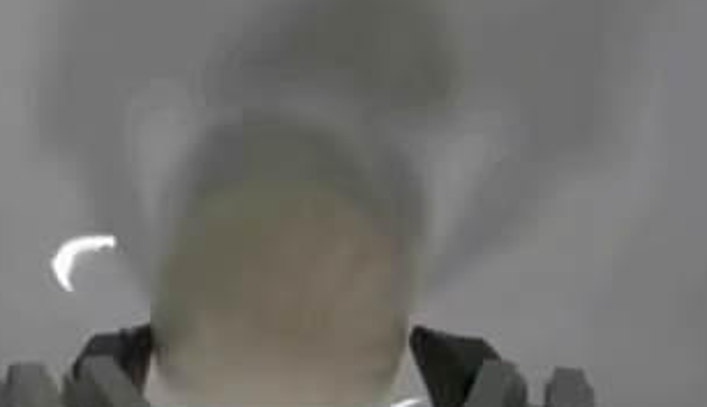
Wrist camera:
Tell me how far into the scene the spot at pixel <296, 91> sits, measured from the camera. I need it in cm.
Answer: I'd say 23.5 cm.
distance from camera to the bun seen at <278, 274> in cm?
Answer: Around 23.8 cm.
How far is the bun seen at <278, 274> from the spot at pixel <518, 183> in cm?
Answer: Roughly 8.2 cm in a straight line.
